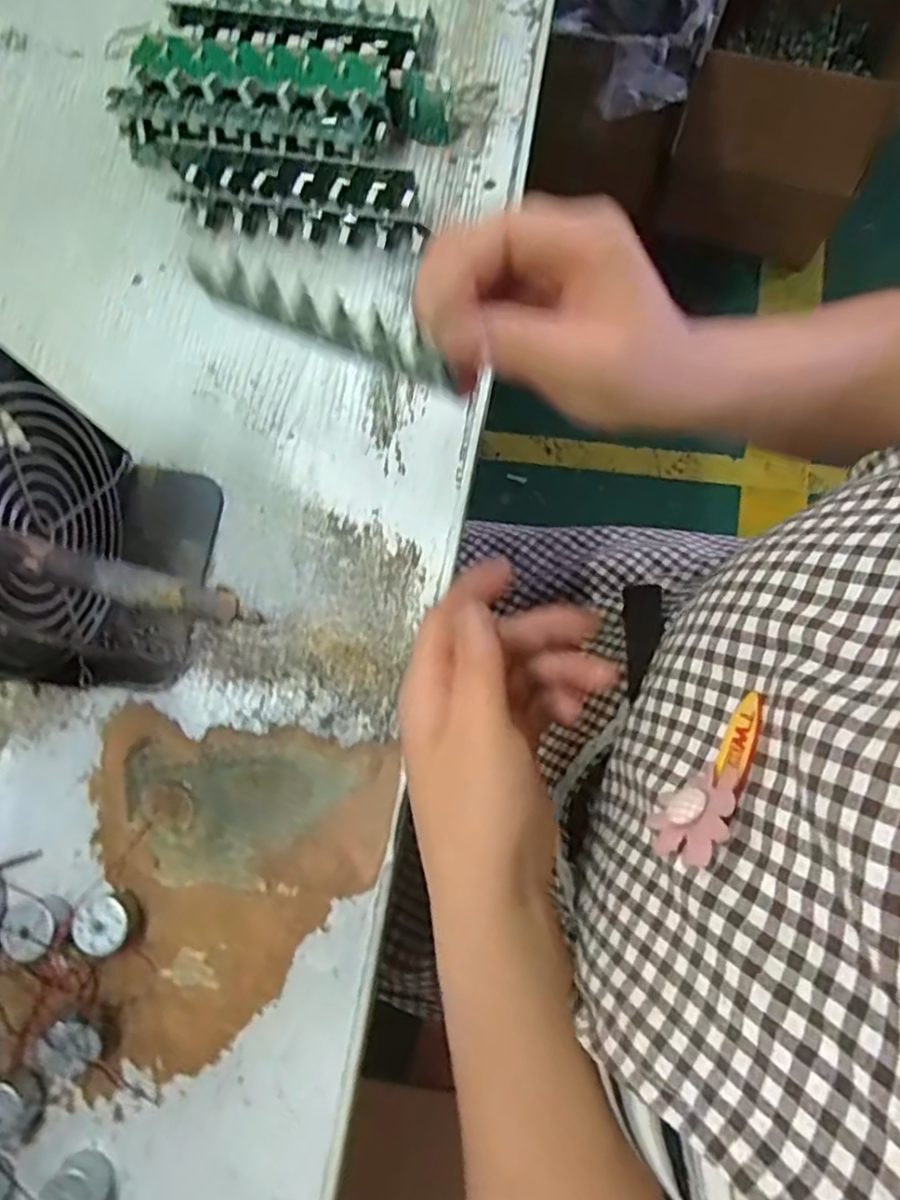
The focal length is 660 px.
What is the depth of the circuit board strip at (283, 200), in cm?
35.2
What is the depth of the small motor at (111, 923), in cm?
28.8
